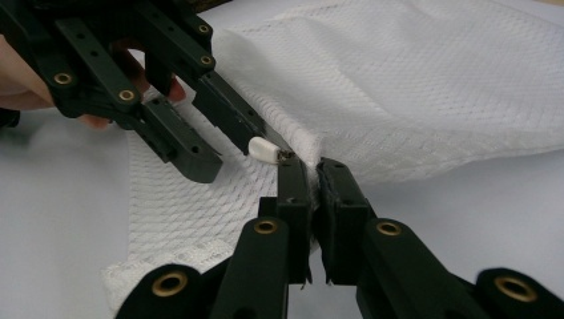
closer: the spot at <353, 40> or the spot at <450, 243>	the spot at <450, 243>
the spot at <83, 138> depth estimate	24 cm
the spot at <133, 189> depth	19 cm
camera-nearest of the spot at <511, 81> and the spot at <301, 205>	the spot at <301, 205>
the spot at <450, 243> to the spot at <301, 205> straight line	11 cm
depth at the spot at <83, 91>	13 cm
